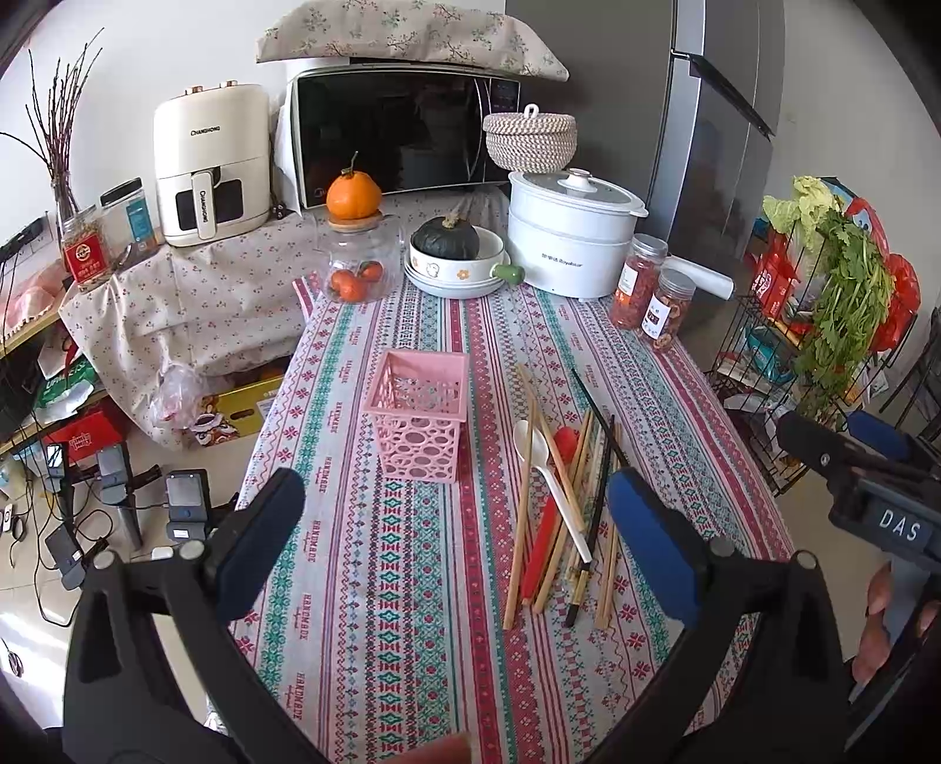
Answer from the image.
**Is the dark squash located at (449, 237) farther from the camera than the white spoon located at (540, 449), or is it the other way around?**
The dark squash is the farther one.

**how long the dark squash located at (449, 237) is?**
About 10.3 cm.

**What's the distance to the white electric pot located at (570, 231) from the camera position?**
Close to 48.8 cm.

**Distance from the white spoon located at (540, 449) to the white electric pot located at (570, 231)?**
Somewhere around 32.5 cm.

